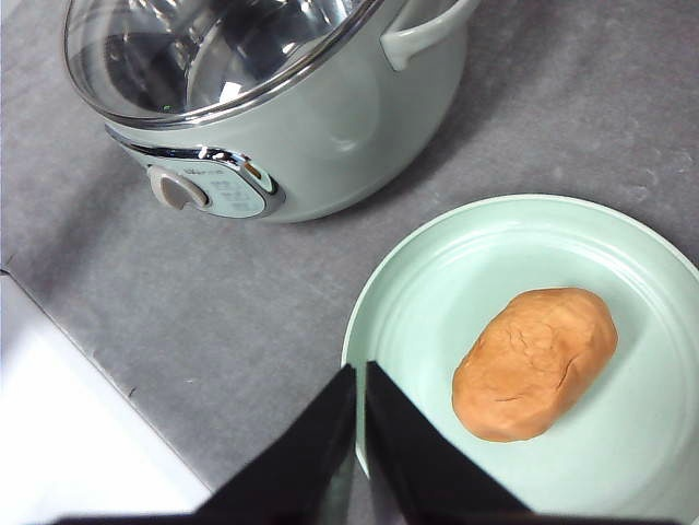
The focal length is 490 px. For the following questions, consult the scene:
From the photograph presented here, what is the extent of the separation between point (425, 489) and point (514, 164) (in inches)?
11.52

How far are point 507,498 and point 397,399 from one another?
3.6 cm

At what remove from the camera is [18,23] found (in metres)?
0.64

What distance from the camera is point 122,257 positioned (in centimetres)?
42.4

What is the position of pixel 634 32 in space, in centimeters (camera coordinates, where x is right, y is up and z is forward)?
(18.6, 15.5, 33.6)

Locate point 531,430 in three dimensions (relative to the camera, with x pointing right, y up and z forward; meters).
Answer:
(0.080, -0.078, 0.230)

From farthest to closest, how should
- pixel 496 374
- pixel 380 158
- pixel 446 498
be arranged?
pixel 380 158 > pixel 496 374 > pixel 446 498

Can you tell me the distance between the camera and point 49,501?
0.36 m

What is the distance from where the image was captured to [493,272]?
12.00 inches

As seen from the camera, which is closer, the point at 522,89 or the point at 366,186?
the point at 366,186

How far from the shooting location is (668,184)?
0.961ft

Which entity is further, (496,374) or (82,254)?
(82,254)

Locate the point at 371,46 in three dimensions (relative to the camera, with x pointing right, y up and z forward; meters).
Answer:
(0.006, 0.107, 0.247)

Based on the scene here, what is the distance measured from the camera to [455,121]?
0.36 metres

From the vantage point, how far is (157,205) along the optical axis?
0.43 m

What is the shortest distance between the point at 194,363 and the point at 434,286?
0.18m

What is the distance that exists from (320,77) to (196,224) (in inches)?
8.32

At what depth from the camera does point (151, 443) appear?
348 mm

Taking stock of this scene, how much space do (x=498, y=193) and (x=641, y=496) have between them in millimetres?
187

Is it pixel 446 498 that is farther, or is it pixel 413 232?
pixel 413 232

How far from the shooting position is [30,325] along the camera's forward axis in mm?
432

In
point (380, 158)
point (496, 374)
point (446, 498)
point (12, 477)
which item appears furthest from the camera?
point (12, 477)

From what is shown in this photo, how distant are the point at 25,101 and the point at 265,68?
1.122 feet
